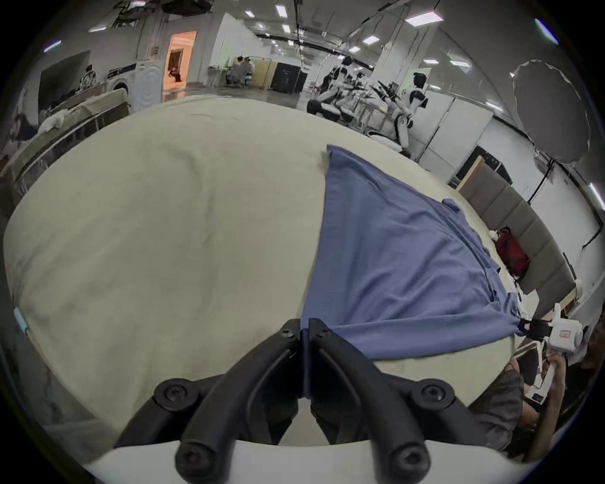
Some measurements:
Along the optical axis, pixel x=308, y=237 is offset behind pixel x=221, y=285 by six centimetres.
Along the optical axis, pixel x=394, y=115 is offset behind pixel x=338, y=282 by one hundred seventy-five centimetres.
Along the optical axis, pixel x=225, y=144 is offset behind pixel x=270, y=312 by fifteen centimetres.
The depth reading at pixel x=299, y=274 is fifteen centimetres.
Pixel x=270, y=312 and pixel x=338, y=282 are six centimetres apart.
